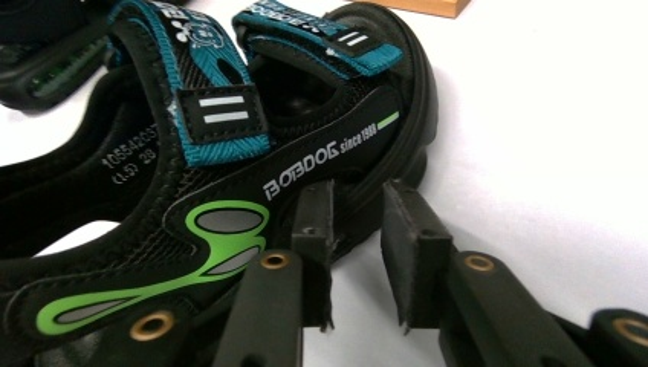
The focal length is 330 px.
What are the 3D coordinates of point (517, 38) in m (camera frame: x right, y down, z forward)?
(0.097, -0.072, 0.165)

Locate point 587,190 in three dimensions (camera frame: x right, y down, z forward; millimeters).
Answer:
(95, 3, 119)

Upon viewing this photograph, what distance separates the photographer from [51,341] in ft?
0.247

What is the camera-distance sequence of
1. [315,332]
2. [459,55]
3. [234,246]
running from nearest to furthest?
1. [234,246]
2. [315,332]
3. [459,55]

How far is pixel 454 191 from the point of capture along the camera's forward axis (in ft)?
0.437

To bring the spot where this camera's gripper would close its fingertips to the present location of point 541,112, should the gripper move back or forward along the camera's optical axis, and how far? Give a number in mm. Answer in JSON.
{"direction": "forward", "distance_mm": 28}

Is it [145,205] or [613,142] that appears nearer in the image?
[145,205]

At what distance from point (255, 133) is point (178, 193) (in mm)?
24

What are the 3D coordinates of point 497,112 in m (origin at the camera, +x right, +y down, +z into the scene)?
(0.077, -0.031, 0.146)

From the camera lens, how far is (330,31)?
0.322ft

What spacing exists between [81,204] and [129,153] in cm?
2.3

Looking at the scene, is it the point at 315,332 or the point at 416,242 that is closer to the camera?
the point at 416,242

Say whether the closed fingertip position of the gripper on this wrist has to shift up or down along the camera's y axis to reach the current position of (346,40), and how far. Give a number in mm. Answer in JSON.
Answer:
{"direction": "up", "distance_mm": 48}

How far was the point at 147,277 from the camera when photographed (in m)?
0.082

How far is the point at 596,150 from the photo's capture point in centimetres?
12.5

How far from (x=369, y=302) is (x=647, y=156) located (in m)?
0.113

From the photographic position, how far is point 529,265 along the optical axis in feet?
0.368

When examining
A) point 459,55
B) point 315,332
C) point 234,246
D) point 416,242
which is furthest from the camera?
point 459,55

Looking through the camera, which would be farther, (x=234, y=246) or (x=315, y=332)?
(x=315, y=332)

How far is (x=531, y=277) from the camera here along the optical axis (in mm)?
110

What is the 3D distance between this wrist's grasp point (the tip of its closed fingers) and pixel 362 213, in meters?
0.011

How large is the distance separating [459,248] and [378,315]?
3.8 cm

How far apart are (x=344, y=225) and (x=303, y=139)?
3.0cm

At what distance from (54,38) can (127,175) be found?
0.685 ft

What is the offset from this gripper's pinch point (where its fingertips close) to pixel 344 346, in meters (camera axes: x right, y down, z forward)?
(-0.001, 0.051, 0.004)

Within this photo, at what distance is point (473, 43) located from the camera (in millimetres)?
172

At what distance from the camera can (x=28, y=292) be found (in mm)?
70
